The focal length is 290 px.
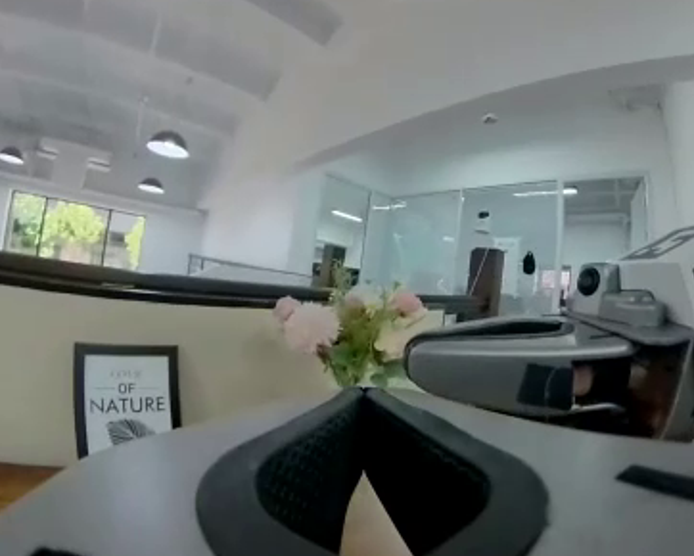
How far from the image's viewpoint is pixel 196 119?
3.937 metres

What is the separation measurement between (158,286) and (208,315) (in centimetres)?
9.7

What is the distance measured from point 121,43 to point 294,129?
249.9 centimetres

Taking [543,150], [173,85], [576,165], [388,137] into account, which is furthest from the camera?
[173,85]

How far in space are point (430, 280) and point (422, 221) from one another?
2.724 ft

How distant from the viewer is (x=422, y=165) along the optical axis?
376.1 centimetres

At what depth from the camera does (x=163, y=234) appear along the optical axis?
478.9 cm

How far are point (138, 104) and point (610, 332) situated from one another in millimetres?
5387

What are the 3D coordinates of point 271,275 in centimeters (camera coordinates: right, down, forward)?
(-83.7, -2.5, 316.2)

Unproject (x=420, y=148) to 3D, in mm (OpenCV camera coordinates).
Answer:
(949, -1665, 3420)

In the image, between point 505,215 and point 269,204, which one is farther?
point 269,204

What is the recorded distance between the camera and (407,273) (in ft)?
12.842

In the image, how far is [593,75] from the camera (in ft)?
2.978

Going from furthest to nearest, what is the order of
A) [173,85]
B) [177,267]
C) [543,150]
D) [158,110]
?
1. [177,267]
2. [158,110]
3. [173,85]
4. [543,150]

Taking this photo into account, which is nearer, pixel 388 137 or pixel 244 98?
pixel 388 137

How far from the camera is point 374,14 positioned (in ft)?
6.796

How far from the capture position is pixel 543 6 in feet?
3.230

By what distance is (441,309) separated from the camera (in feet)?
3.049

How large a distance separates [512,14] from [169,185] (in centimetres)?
601.4

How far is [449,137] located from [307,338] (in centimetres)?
350.4

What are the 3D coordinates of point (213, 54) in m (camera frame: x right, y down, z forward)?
(-1.658, -2.650, 2.738)

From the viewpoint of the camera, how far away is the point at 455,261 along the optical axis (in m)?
3.443
